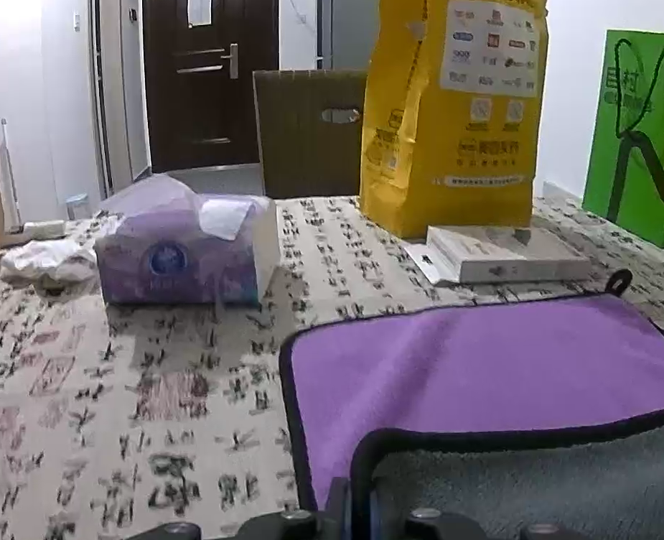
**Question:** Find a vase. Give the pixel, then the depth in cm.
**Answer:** Vase not visible

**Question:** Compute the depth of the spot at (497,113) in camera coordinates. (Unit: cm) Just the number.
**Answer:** 51.4

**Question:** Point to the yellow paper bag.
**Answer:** (458,94)

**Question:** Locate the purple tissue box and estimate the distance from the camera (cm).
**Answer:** (184,254), 39.9 cm

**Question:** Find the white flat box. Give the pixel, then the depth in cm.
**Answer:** (508,261), 44.9 cm

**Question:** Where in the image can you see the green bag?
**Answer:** (660,131)

